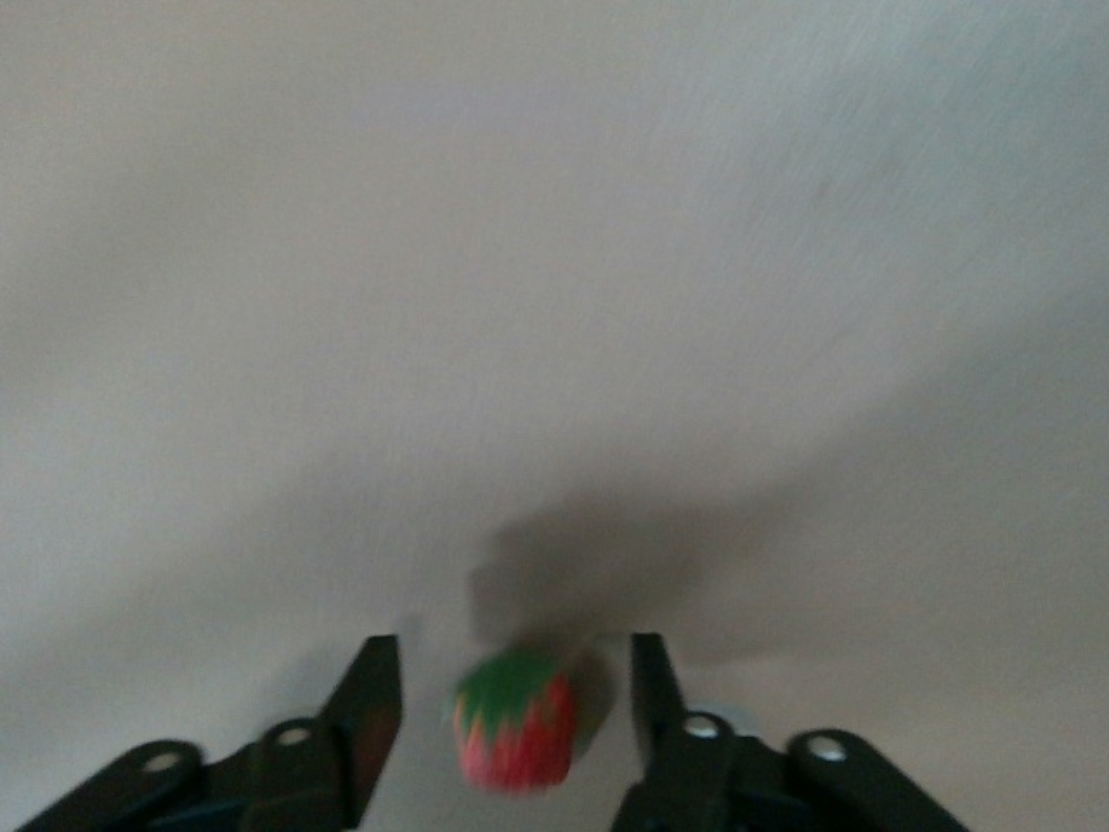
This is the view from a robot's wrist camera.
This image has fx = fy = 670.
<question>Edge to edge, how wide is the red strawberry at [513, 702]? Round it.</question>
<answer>About 1 inch, judging by the image.</answer>
